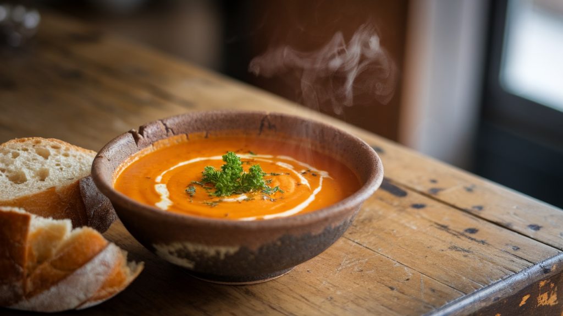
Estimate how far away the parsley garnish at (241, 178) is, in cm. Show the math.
Opposite edges: (200, 181), (283, 191)
Physical size ≈ 5.0 cm
Size in pixels = √((283 - 200)² + (191 - 181)²) = 84 px
Focal length ≈ 1160 px
Depth = focal length × physical size / size in pixels = 1160 × 5.0 / 84 = 69.0 cm
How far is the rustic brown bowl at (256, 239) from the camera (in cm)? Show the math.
Opposite edges: (91, 175), (384, 175)
Physical size ≈ 16.2 cm
Size in pixels = 384 - 91 = 293 px
Depth = focal length × physical size / size in pixels = 1160 × 16.2 / 293 = 64.1 cm
